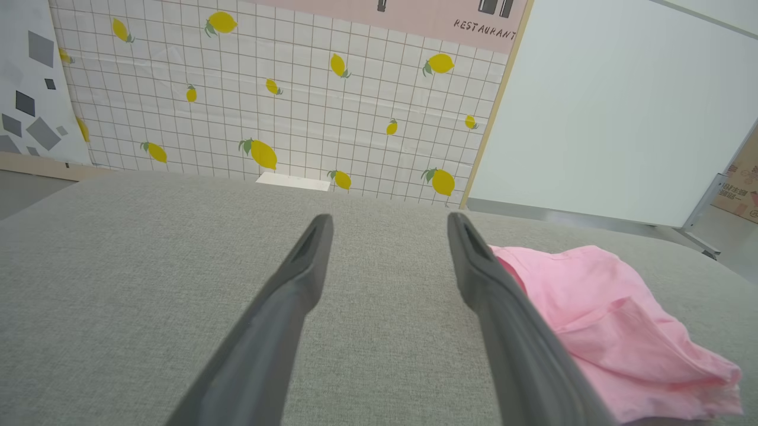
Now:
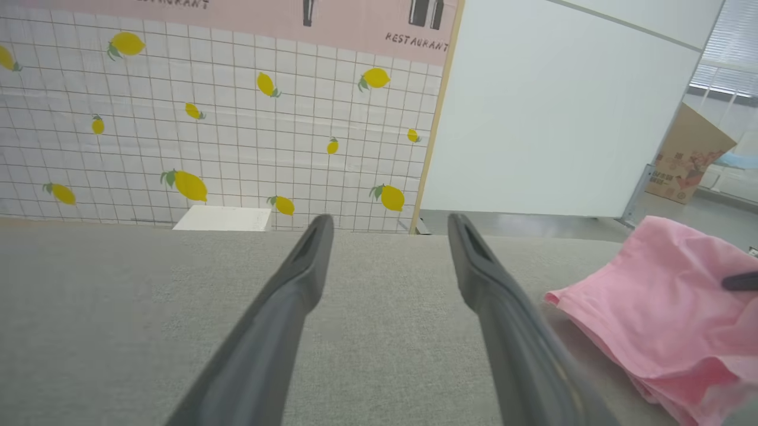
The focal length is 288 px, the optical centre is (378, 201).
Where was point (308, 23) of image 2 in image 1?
[382, 9]
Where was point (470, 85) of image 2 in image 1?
[533, 75]
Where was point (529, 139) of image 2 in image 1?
[590, 135]
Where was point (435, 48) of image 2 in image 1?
[502, 36]
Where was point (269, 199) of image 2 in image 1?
[329, 172]
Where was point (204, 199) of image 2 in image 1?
[273, 167]
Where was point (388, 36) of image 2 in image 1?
[457, 23]
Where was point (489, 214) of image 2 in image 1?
[537, 209]
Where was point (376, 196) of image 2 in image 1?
[428, 179]
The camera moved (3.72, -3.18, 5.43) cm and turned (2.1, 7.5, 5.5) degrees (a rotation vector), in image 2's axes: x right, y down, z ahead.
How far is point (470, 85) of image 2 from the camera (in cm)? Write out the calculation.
Same point in image 1: (533, 75)
Lens distortion: small
Without the rotation = (533, 75) rotated by (-2.1, -7.5, -5.5) degrees = (474, 82)
Shift in x = 474 - 470 = 4 px, too small to triangulate
Depth ~ 95.1 cm
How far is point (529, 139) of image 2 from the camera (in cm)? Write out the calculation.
Same point in image 1: (590, 135)
Lens distortion: small
Without the rotation = (590, 135) rotated by (-2.1, -7.5, -5.5) degrees = (529, 134)
Shift in y = 134 - 139 = -5 px, too small to triangulate
Depth ~ 108.1 cm
